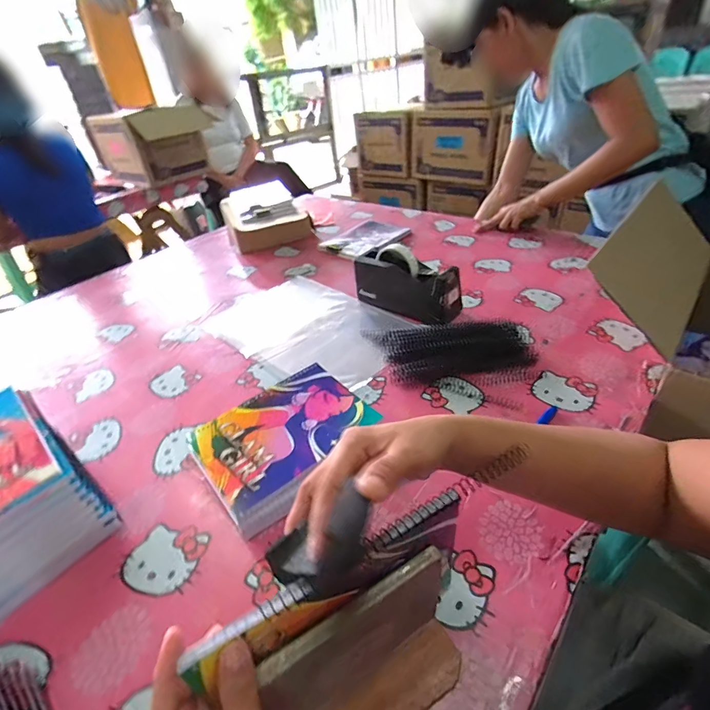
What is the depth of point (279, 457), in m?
0.47
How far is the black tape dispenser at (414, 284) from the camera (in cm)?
76.4
